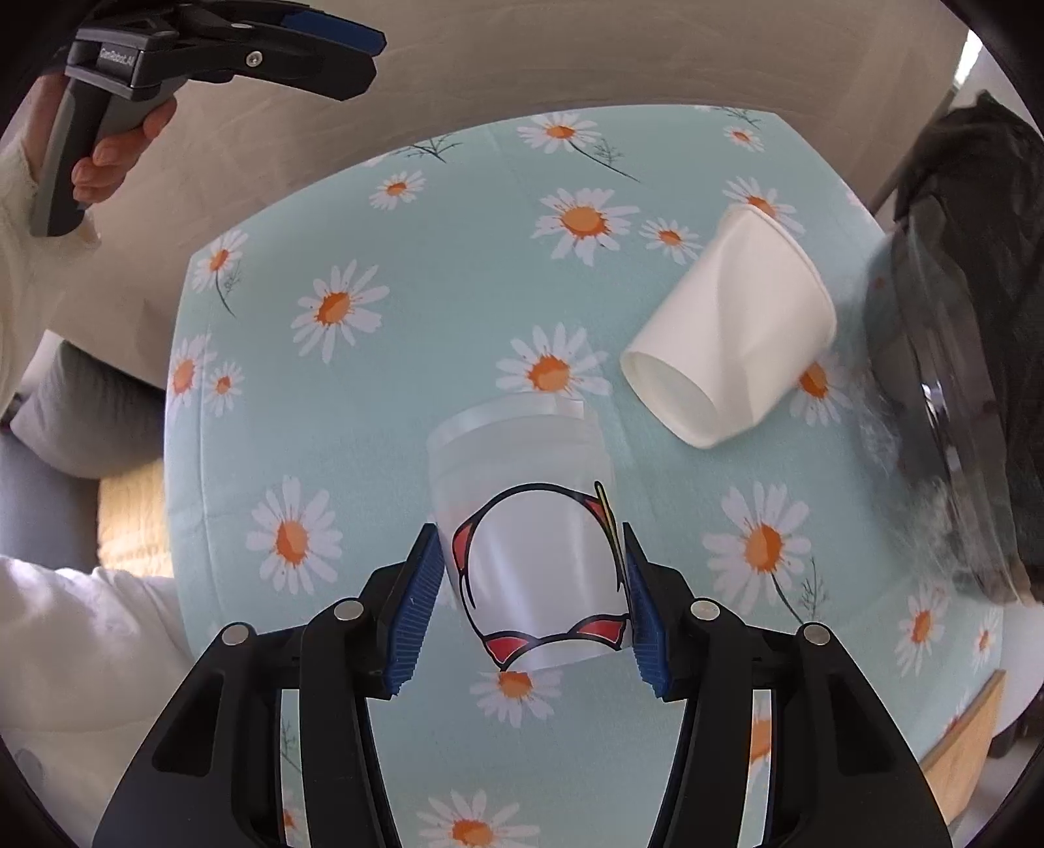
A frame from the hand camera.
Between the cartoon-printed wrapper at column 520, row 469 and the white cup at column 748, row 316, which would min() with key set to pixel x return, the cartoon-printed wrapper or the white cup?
the cartoon-printed wrapper
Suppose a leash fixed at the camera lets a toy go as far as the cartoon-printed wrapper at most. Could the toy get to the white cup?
no
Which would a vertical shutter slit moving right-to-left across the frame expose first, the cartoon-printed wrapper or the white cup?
the white cup
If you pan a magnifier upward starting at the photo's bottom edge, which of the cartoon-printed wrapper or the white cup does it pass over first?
the cartoon-printed wrapper
